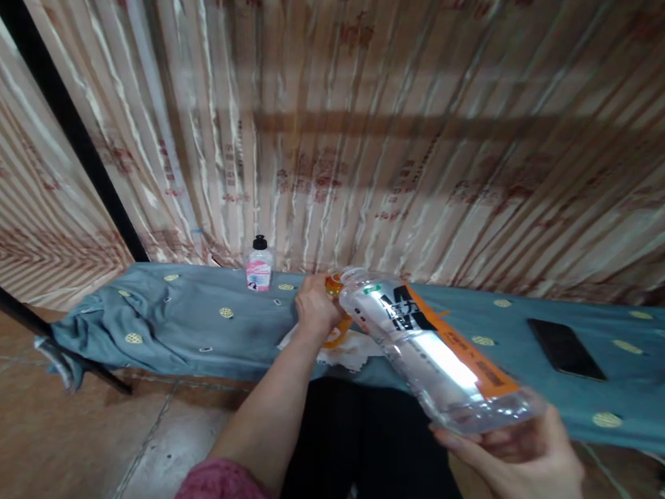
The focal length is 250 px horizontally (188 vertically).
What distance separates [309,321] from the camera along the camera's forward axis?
34.5 centimetres

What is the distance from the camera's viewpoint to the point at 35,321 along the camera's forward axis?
34.1 centimetres

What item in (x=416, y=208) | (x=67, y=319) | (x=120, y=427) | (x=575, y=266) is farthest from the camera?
(x=575, y=266)

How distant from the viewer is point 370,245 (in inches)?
41.17

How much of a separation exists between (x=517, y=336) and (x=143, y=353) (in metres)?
0.787

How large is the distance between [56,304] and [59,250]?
1.451 ft

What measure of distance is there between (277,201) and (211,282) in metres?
0.504

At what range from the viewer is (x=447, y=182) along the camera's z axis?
974 millimetres

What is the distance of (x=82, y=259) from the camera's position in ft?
3.766

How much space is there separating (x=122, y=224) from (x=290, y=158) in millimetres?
567

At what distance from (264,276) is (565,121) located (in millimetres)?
896

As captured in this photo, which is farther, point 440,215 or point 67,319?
point 440,215

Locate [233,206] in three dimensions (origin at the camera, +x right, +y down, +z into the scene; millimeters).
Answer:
(-381, -220, 936)

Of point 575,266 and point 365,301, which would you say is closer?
point 365,301

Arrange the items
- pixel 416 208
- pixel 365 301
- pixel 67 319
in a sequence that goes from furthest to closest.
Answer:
pixel 416 208, pixel 67 319, pixel 365 301

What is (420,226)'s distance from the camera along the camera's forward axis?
106.8cm

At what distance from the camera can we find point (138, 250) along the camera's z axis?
624 mm

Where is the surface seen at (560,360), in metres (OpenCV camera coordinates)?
(0.730, 0.499, 1.002)

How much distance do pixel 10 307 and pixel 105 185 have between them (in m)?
0.360

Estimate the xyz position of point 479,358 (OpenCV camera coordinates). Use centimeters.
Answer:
(11.6, 12.0, 23.2)

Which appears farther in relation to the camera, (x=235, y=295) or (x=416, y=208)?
(x=416, y=208)

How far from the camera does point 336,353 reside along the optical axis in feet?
1.563

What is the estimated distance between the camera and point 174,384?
69.3 centimetres
